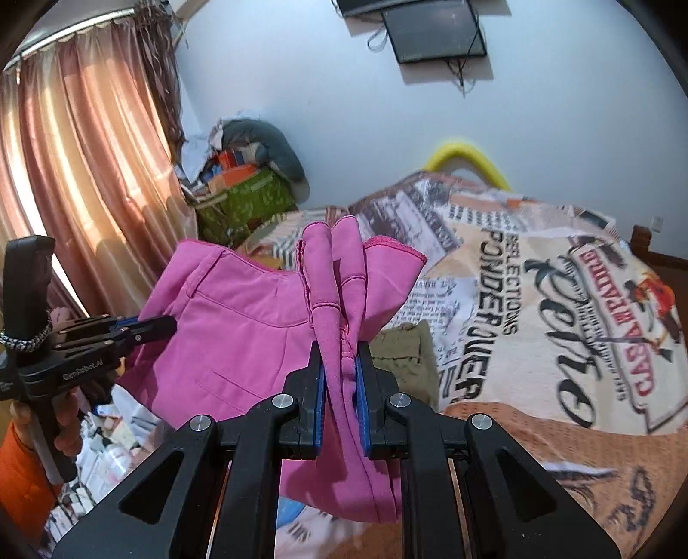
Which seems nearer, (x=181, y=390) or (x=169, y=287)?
(x=181, y=390)

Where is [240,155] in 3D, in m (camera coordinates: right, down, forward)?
(-0.563, -0.756, 1.351)

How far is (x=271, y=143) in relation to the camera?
51.32 inches

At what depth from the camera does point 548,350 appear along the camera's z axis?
0.735 feet

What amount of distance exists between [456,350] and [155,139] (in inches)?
76.79

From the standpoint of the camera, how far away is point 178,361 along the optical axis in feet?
0.572

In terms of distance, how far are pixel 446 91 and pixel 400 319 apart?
1.092 meters

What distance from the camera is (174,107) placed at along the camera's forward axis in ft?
4.428

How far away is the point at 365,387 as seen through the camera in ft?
0.279

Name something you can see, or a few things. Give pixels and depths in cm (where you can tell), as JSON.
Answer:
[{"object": "printed bed blanket", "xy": [538, 301], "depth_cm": 29.6}, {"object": "pink pants", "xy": [240, 327], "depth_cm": 18.3}, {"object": "curtain", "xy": [64, 172]}]

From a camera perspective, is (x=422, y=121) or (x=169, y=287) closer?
(x=169, y=287)

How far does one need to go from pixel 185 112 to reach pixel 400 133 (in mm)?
1632

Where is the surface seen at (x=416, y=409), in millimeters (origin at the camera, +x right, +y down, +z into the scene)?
(24, 37, 71)

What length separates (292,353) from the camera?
15.7cm

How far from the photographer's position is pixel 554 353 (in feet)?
0.710

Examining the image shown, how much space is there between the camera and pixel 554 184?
2.866ft

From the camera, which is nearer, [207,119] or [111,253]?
[111,253]

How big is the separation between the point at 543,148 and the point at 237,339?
53.18 inches
